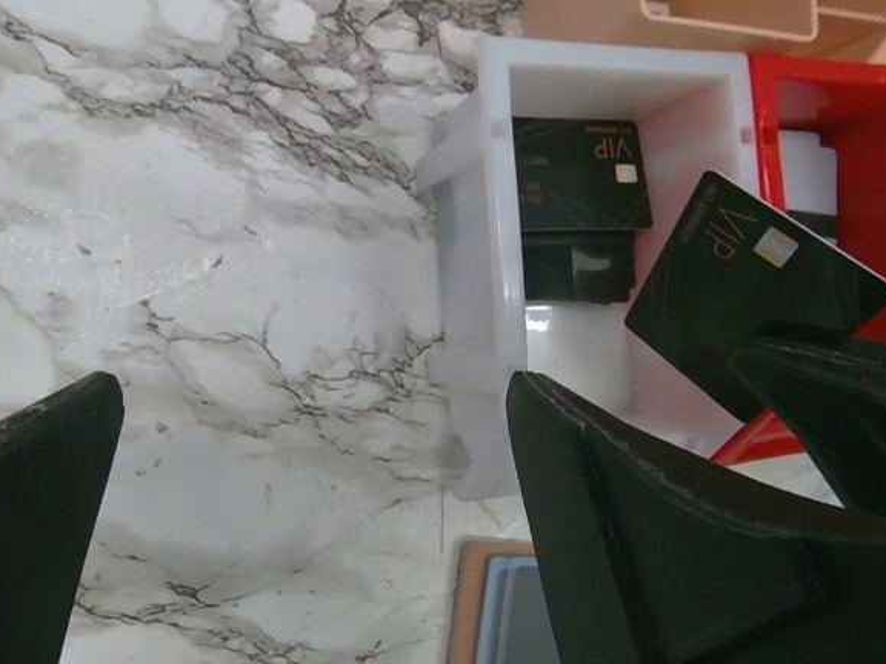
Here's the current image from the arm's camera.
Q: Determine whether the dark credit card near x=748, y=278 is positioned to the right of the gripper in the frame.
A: Yes
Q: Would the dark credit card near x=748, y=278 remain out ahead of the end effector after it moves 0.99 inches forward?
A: Yes
